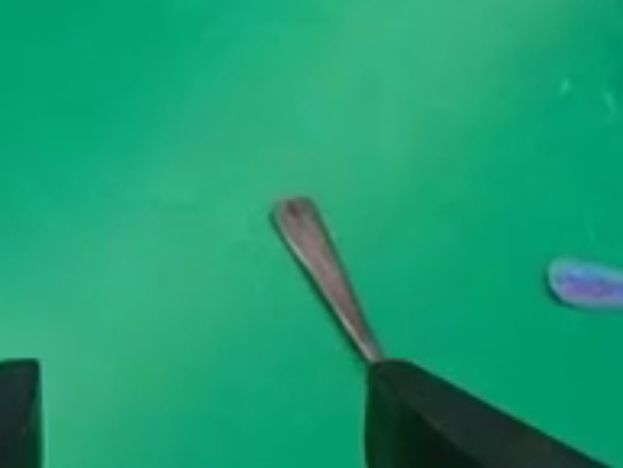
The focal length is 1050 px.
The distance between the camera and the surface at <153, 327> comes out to 39 cm.
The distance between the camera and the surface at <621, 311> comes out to 47 cm.
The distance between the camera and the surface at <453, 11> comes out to 52 cm.
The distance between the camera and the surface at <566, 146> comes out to 50 cm.
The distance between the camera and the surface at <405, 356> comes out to 42 cm.
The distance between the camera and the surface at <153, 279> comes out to 39 cm.
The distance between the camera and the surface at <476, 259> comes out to 46 cm.
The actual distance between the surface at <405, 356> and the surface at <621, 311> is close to 11 cm.
